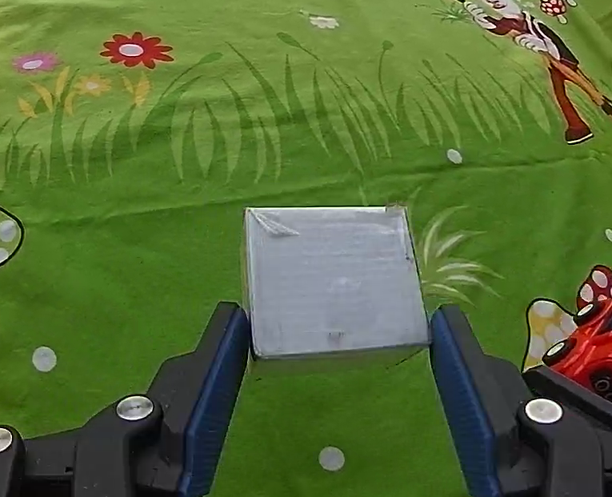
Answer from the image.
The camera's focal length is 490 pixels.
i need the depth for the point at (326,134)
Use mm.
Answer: Roughly 252 millimeters.
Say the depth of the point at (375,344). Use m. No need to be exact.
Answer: Roughly 0.11 meters from the viewpoint.
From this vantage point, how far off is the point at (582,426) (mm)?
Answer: It's about 72 millimeters away.
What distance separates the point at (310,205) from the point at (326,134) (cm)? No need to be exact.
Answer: About 5 centimeters, straight-line.
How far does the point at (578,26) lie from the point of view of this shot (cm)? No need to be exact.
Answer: 41 centimeters or so.
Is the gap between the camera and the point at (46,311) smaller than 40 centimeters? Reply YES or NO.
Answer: YES
